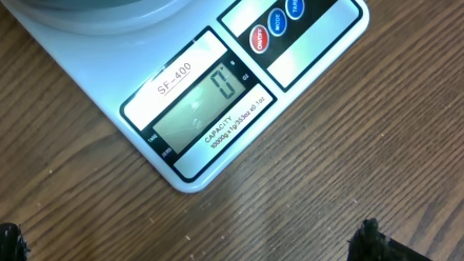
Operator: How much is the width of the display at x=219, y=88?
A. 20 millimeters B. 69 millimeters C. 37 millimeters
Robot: A
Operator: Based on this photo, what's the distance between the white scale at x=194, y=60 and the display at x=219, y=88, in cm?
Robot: 2.0 centimeters
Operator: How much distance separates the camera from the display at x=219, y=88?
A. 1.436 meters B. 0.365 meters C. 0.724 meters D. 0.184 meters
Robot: D
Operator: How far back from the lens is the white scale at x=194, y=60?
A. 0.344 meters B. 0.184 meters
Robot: B
